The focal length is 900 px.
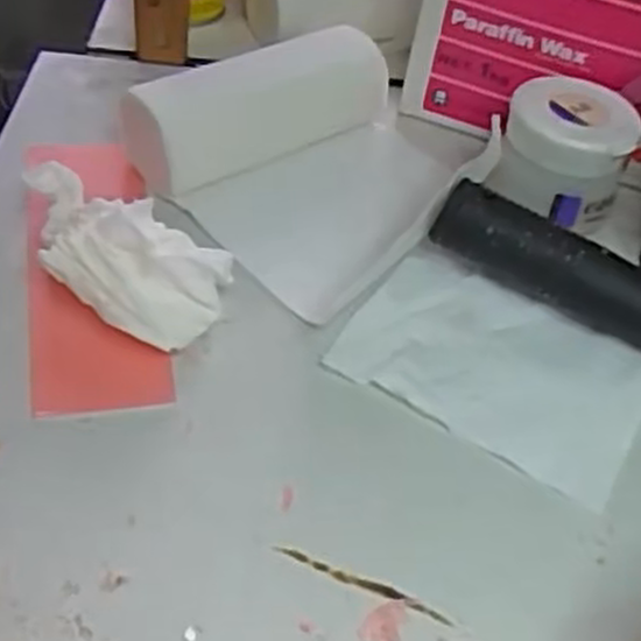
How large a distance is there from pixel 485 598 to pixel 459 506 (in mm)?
31

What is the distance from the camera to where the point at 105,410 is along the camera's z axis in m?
0.291

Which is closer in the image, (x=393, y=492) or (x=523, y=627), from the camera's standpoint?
(x=523, y=627)

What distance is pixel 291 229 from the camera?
1.180ft

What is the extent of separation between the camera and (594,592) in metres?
0.271

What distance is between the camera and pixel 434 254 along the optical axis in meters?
0.355

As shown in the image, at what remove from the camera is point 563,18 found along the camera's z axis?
1.200 ft

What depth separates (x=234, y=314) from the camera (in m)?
0.330

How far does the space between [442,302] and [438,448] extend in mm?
66

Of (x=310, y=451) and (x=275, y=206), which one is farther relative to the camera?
(x=275, y=206)

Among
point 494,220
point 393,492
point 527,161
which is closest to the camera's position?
point 393,492

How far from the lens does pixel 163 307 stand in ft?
1.008

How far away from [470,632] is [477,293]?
0.133m

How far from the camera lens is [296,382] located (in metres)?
0.312

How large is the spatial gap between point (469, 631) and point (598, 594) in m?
0.042

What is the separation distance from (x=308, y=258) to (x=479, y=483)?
0.110 metres

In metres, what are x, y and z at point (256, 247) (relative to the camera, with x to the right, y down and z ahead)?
(-0.025, -0.029, 0.353)

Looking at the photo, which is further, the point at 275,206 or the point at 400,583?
the point at 275,206

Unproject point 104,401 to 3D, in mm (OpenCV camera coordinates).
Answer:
(-71, 27, 293)

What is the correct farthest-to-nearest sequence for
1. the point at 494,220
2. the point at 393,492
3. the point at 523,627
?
the point at 494,220 → the point at 393,492 → the point at 523,627

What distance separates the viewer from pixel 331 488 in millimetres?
285

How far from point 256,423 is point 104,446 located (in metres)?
0.050

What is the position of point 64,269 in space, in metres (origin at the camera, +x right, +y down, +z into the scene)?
(-0.088, -0.017, 0.303)
